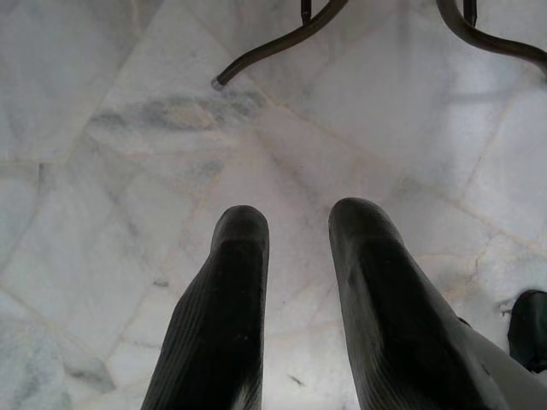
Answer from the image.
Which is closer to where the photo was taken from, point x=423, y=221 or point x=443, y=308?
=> point x=443, y=308
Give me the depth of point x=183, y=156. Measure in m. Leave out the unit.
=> 0.723
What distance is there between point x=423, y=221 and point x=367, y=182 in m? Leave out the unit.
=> 0.121
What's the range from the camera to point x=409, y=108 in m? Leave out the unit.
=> 0.663
